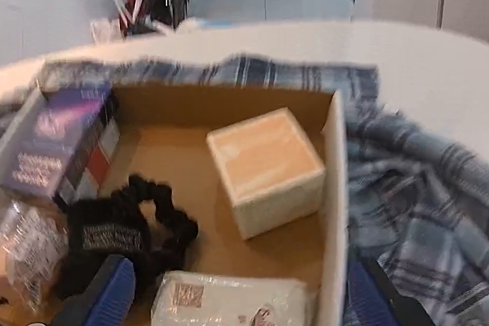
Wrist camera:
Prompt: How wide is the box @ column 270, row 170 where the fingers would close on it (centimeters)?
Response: 5.2 cm.

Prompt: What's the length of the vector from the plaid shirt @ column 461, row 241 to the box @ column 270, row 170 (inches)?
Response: 4.7 in.

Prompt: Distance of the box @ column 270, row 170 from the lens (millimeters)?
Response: 186 mm.

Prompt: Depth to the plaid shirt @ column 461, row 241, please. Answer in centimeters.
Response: 17.5 cm.

